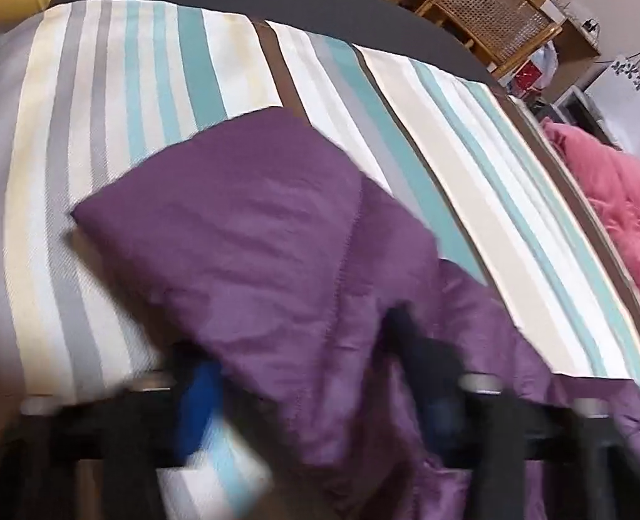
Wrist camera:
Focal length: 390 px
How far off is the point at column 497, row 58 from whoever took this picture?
1.01 m
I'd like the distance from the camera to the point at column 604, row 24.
1.57 m
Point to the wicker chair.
column 489, row 4
